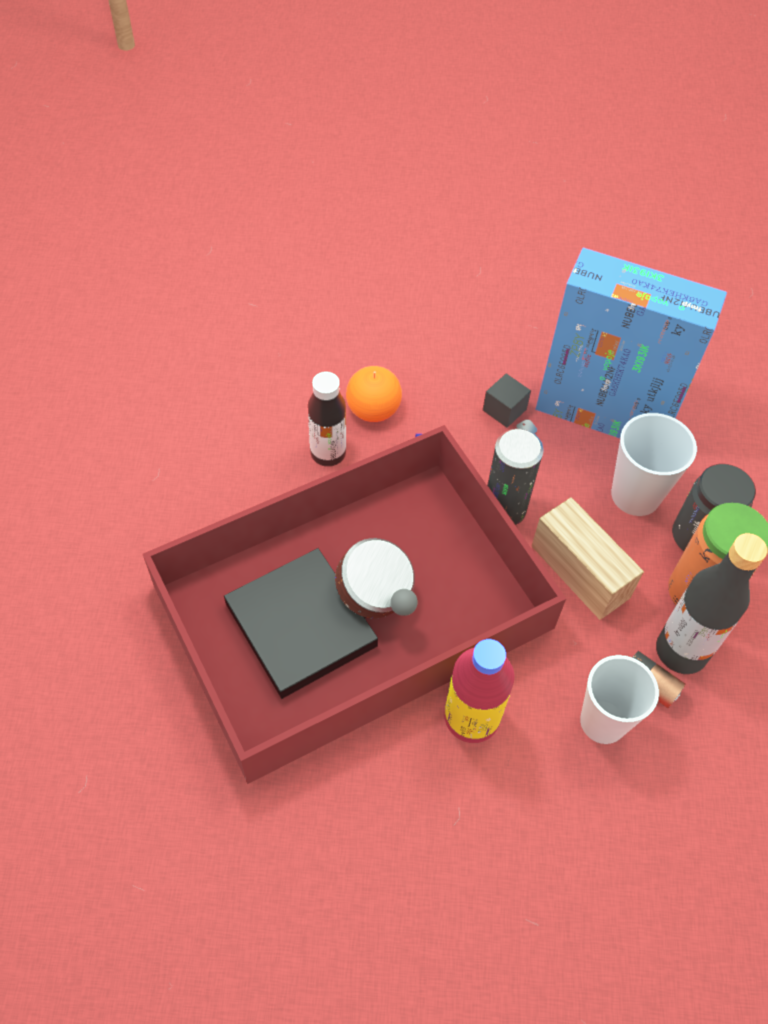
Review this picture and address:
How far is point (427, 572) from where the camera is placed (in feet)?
3.900

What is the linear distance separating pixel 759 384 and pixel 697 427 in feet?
0.391

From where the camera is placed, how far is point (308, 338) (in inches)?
54.15

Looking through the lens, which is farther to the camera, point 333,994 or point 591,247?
point 591,247

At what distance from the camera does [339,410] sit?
1185 mm

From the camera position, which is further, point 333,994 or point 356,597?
point 356,597

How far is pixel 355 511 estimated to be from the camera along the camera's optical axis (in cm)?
123.0

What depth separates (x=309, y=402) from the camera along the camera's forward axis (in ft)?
3.904

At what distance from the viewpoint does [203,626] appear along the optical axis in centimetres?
114.5

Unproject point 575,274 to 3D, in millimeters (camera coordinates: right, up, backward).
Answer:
(213, 264, -1135)

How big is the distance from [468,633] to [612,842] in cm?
26.6

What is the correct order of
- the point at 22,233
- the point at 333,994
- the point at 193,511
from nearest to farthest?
the point at 333,994 → the point at 193,511 → the point at 22,233

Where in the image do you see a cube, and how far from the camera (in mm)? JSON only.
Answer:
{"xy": [506, 400], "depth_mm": 1277}

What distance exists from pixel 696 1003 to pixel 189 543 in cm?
68.4

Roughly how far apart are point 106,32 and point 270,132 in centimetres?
38.0

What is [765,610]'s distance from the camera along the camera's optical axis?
1.178 metres

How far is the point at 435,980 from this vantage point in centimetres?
96.2

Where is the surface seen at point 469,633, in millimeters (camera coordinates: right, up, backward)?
(96, -137, -1149)
